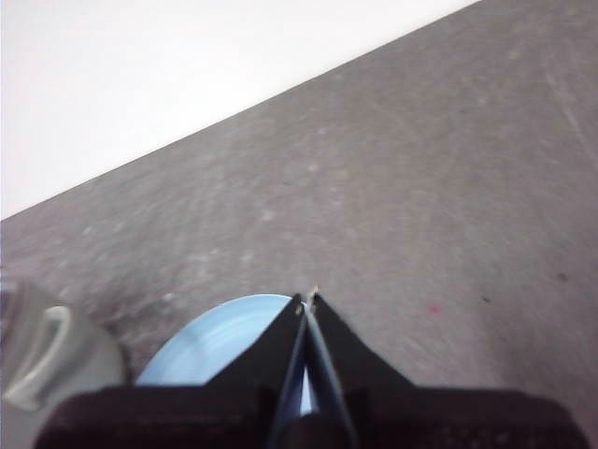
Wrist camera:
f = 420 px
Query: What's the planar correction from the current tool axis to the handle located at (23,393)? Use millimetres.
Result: Left by 182 mm and down by 129 mm.
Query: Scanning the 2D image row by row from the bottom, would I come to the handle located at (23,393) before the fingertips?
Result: Yes.
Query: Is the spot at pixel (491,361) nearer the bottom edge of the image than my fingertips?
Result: Yes.
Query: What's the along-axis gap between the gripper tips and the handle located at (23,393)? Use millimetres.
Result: 99 mm.
